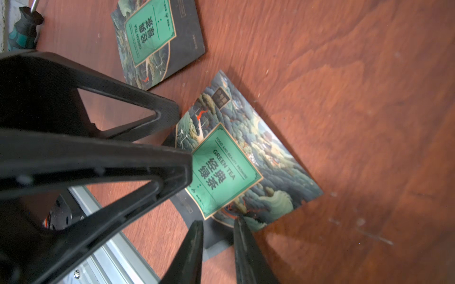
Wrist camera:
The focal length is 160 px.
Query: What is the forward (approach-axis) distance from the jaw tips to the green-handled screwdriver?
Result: Roughly 24.7 cm
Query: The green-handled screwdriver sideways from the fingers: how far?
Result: 31.0 cm left
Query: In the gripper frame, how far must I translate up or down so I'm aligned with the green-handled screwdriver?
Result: 13.5 cm up
